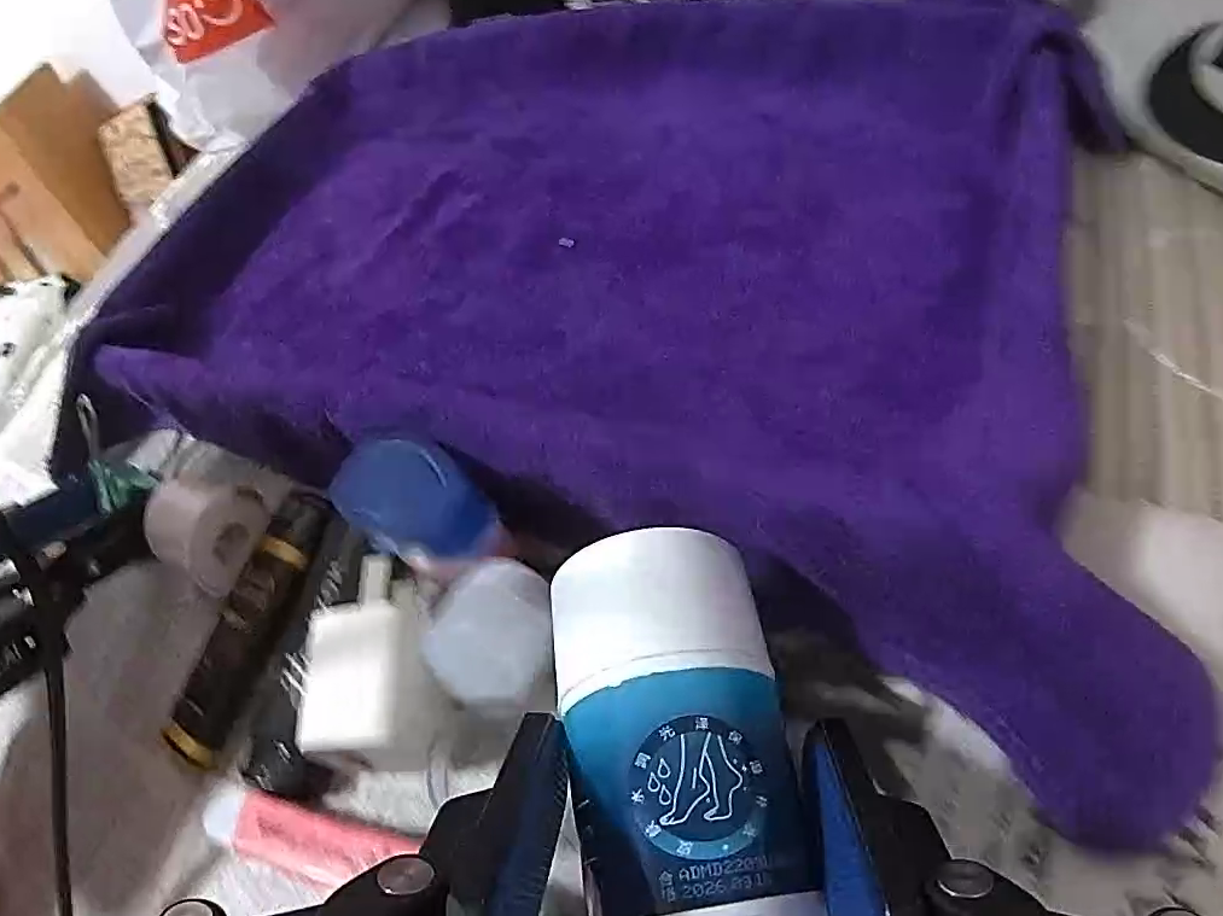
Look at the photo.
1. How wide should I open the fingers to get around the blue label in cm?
3.1 cm
